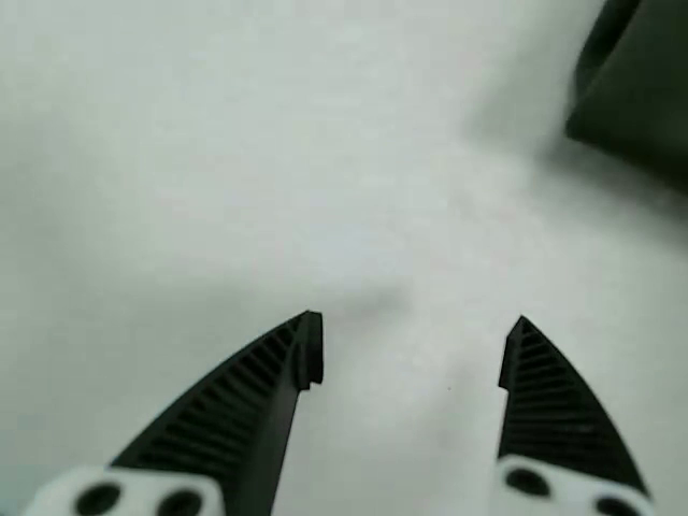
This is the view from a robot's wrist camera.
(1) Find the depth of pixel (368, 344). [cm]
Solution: 16.4 centimetres, roughly.
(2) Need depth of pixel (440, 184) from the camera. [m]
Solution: 0.146 metres or so.
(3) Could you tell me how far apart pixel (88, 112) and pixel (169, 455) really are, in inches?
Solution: About 4.4 inches.
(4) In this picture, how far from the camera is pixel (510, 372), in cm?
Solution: About 10.3 centimetres.
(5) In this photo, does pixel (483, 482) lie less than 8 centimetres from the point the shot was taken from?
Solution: no
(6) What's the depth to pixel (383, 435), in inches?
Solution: I'd say 6.9 inches.
